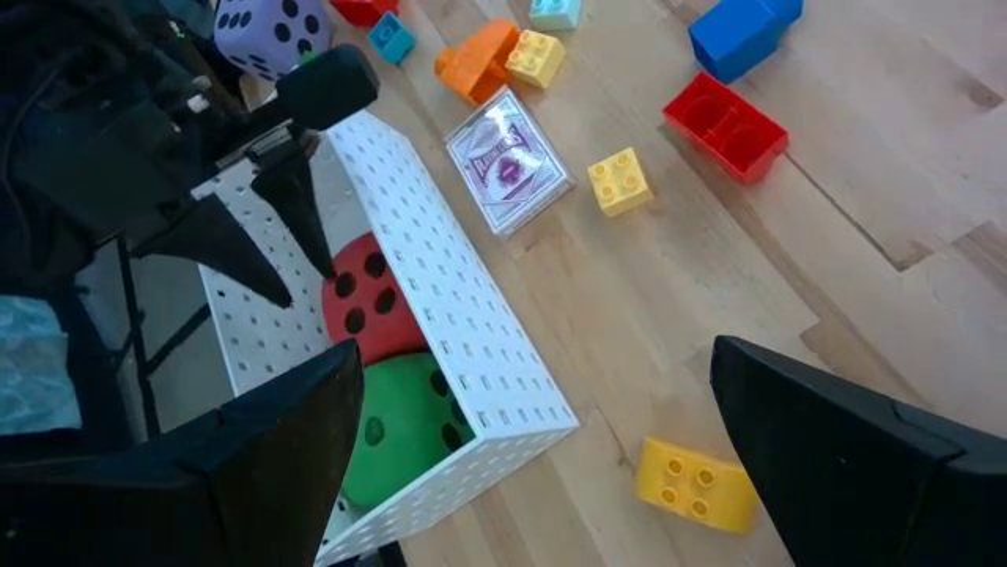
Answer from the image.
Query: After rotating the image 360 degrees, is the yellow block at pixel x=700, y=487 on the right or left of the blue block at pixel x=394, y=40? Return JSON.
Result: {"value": "right"}
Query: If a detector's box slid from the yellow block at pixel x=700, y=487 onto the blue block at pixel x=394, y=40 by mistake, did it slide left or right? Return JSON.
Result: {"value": "left"}
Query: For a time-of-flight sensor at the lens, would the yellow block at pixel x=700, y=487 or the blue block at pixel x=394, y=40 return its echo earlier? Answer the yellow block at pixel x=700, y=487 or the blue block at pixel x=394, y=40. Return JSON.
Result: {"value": "the yellow block"}
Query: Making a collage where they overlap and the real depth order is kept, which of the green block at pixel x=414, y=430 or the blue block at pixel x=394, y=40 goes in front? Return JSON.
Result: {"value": "the green block"}
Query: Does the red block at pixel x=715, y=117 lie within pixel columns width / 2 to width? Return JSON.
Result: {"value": "yes"}
